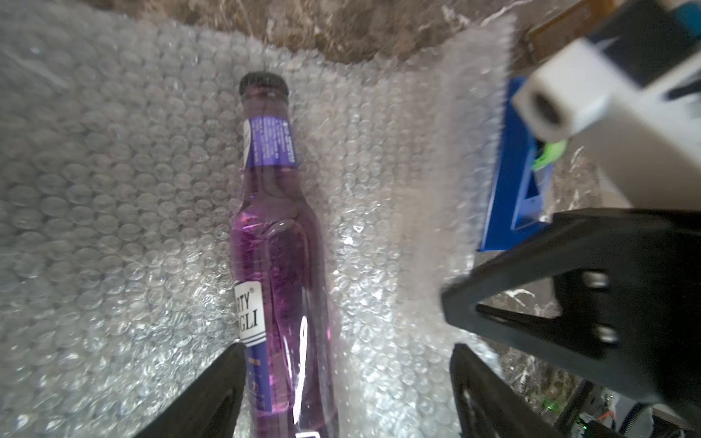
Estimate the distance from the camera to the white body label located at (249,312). 5.0 in.
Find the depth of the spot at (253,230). 5.0 in.
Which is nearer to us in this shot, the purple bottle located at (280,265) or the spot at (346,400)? The purple bottle located at (280,265).
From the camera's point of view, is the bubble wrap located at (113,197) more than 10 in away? No.
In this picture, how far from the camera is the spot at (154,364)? 5.6 in.
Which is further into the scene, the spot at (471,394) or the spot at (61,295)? The spot at (61,295).
